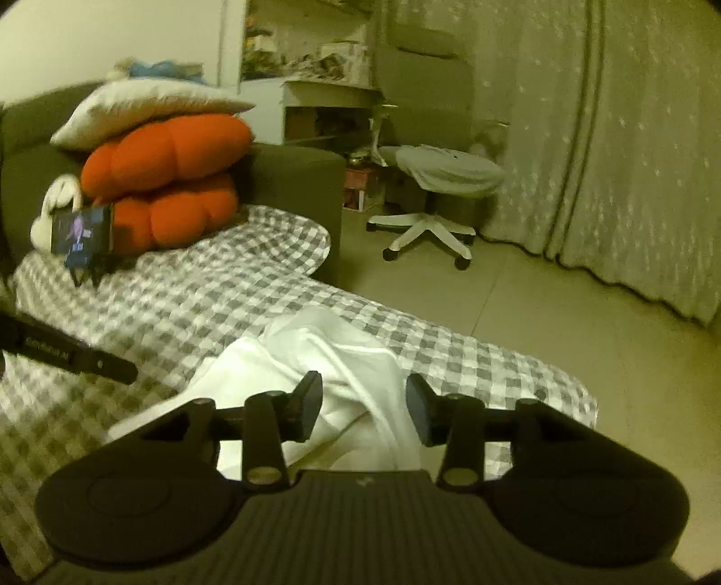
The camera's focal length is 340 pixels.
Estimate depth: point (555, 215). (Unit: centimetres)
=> Roughly 148.6 centimetres from the viewpoint.
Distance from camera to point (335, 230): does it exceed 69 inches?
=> no
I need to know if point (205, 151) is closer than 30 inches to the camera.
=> yes
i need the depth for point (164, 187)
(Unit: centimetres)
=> Maybe 52.6 centimetres.
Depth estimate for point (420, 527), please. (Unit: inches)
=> That's 1.7 inches.
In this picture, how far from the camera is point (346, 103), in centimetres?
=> It's roughly 134.0 centimetres from the lens.
